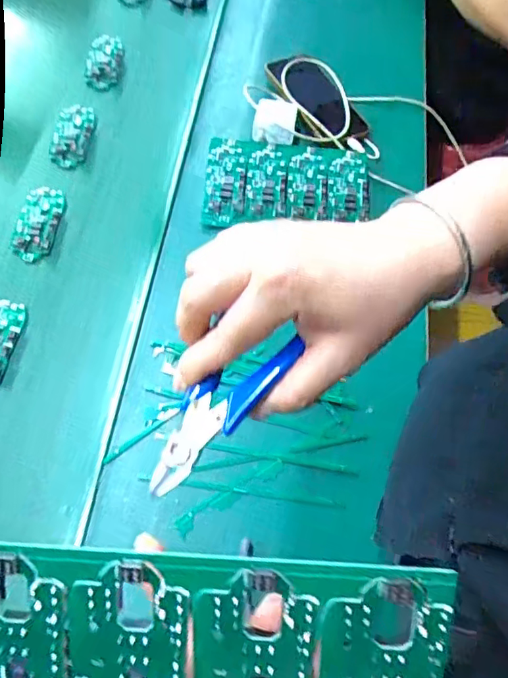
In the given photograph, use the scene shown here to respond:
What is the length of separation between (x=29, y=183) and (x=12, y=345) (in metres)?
0.21

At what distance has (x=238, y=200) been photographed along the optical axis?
1.923ft

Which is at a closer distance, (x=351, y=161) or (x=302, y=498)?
(x=302, y=498)

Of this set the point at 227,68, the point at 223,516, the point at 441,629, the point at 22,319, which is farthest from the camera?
the point at 227,68

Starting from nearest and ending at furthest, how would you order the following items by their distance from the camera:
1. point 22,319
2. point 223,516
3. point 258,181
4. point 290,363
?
point 290,363 → point 223,516 → point 22,319 → point 258,181

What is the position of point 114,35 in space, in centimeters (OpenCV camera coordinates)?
(-18.7, -40.7, 69.4)

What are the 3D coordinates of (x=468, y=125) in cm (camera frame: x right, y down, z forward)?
(40.7, -40.5, 97.9)

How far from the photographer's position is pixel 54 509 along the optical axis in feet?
1.52

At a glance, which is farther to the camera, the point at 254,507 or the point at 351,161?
the point at 351,161

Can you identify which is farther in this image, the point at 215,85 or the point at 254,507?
the point at 215,85

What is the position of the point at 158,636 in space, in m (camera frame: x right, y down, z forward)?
(-0.036, 0.114, 0.197)

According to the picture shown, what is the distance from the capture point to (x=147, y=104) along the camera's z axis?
2.201ft

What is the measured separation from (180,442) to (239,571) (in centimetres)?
7.5

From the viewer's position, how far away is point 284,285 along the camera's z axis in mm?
223

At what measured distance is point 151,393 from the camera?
19.68 inches

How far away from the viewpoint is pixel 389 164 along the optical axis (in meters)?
0.76

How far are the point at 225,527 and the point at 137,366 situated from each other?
176 millimetres

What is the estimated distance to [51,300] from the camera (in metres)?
0.55

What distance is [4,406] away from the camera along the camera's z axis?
49.7cm

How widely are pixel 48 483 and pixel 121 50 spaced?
1.804 feet

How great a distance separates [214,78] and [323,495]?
527mm

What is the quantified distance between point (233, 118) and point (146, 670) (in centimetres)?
59.5

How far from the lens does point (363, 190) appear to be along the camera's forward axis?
0.61m
